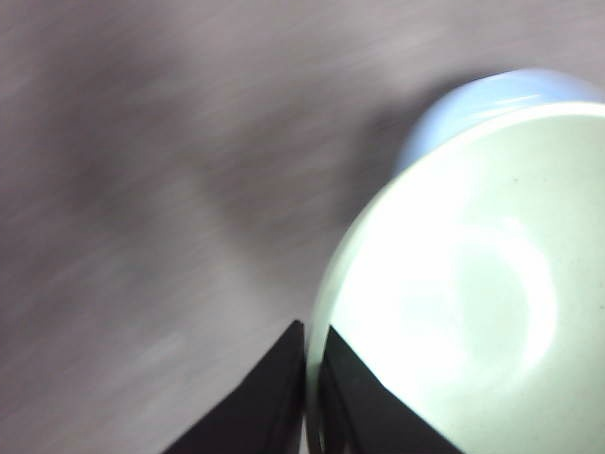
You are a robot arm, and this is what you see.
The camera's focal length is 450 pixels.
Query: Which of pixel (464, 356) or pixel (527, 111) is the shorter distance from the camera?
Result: pixel (527, 111)
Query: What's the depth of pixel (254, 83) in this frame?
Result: 27.6 centimeters
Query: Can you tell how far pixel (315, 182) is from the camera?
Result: 27.8 centimeters
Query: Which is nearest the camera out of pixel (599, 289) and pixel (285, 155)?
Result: pixel (599, 289)
